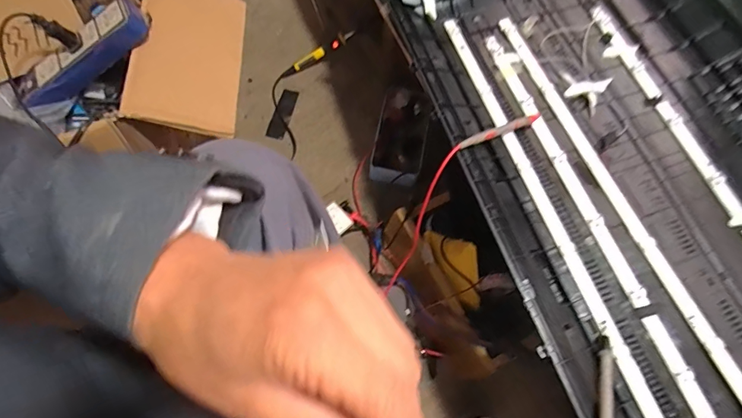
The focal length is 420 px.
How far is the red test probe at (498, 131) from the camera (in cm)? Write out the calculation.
Edge pixels: (456, 146), (540, 116)
True span across the view ≈ 10.6 cm
Span in the image = √((540 - 456)² + (146 - 116)²) = 89 px
Distance from the camera = focal length · true span / span in the image = 420 · 10.6 / 89 = 50.0 cm
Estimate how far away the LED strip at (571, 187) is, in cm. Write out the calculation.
Edge pixels: (492, 35), (646, 307)
True span across the view ≈ 37.6 cm
Span in the image = √((646 - 492)² + (307 - 35)²) = 313 px
Distance from the camera = focal length · true span / span in the image = 420 · 37.6 / 313 = 50.5 cm
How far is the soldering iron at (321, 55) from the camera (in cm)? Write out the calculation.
Edge pixels: (283, 78), (354, 29)
True span across the view ≈ 17.7 cm
Span in the image = √((354 - 283)² + (78 - 29)²) = 86 px
Distance from the camera = focal length · true span / span in the image = 420 · 17.7 / 86 = 86.4 cm
